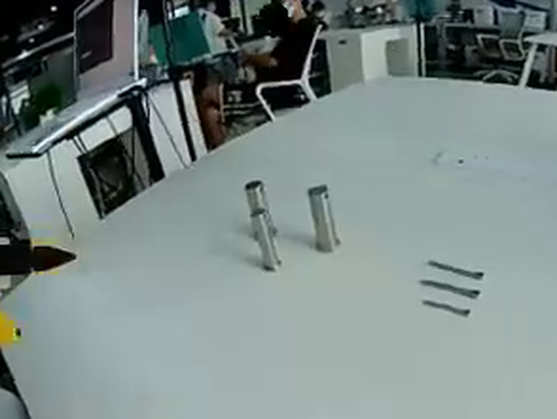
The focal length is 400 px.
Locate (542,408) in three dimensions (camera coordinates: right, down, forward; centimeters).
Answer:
(16.4, 12.6, 19.1)

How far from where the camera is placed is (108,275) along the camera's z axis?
1.630ft

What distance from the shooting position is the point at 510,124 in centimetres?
68.4

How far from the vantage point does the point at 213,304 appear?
0.39 metres

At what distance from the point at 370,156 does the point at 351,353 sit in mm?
418

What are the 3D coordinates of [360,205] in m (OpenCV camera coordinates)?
(0.102, -0.005, 0.492)

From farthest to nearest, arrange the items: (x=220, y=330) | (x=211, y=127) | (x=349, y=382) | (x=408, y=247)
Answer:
(x=211, y=127), (x=408, y=247), (x=220, y=330), (x=349, y=382)

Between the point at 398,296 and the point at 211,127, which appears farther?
the point at 211,127

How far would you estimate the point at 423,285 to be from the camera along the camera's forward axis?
332 millimetres

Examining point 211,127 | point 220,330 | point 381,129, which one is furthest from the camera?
point 211,127

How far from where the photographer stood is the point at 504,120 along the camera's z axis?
707 mm

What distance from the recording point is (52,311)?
46.0 centimetres

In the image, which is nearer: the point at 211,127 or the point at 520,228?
the point at 520,228

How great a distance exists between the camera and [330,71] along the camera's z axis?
3.56 metres

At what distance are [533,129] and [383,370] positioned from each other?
612 millimetres

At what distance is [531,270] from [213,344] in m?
0.30

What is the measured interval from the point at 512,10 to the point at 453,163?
4453mm

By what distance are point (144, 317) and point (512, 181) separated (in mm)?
482

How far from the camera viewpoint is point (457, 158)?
568 mm

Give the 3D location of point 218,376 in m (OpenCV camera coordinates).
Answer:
(-0.053, 0.129, 0.299)

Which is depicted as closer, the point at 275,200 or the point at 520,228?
the point at 520,228

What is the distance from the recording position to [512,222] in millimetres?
385

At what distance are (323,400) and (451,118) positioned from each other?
2.237 ft
